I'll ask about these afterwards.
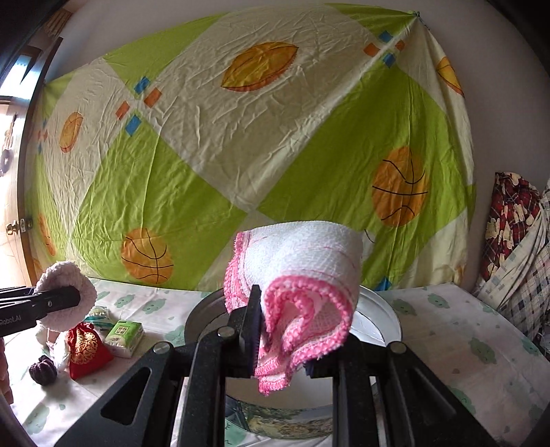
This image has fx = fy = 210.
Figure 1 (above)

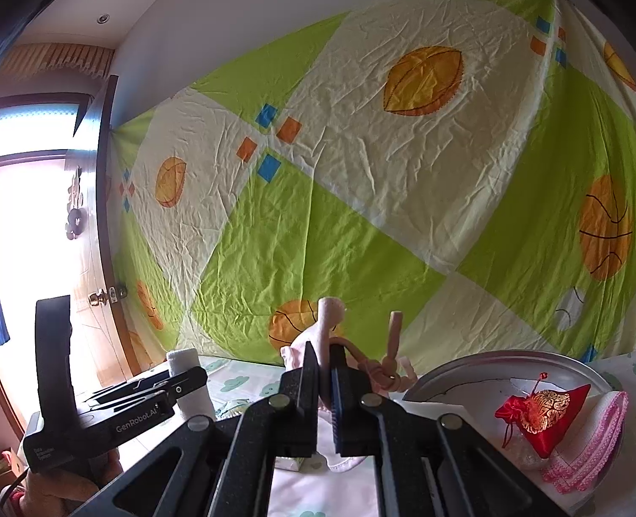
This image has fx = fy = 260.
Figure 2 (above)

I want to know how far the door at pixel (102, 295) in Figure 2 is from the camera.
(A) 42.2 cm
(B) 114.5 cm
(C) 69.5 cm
C
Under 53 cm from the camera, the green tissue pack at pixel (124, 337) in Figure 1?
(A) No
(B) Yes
B
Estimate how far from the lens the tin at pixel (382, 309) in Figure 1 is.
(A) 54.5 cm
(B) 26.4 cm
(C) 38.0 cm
B
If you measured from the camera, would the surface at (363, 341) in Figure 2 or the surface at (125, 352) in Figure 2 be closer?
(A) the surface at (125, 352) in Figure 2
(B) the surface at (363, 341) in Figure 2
B
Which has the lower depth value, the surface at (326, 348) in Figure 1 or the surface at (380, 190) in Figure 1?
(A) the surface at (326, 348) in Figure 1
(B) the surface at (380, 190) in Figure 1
A
